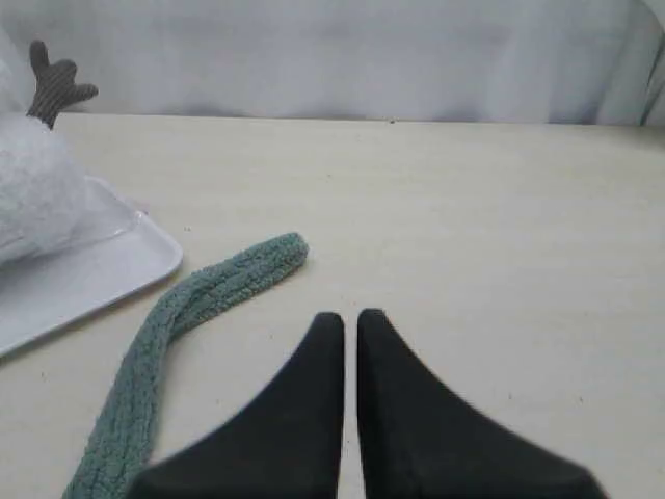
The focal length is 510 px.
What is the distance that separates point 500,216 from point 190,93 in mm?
436

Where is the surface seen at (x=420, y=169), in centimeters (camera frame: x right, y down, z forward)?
(10.5, -6.8, 60.0)

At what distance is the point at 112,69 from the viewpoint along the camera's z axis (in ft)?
2.21

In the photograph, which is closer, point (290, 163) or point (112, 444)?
point (112, 444)

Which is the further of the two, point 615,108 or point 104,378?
point 615,108

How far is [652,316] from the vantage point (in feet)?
1.34

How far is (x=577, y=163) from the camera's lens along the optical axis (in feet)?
2.07

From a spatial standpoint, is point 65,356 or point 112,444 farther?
point 65,356

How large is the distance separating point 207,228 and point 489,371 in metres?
0.28

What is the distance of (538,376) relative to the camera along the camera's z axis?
0.35 m

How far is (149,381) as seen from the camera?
0.32 meters

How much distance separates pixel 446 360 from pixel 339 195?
0.23 m

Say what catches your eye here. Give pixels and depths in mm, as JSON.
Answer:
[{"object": "snowman", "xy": [30, 197], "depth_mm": 379}]

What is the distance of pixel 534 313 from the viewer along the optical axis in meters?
0.41

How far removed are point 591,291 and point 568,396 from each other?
122 mm

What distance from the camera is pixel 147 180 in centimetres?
55.5

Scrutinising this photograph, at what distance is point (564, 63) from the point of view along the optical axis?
2.242 ft

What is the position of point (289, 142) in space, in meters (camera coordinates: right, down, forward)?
(-0.053, -0.108, 0.649)
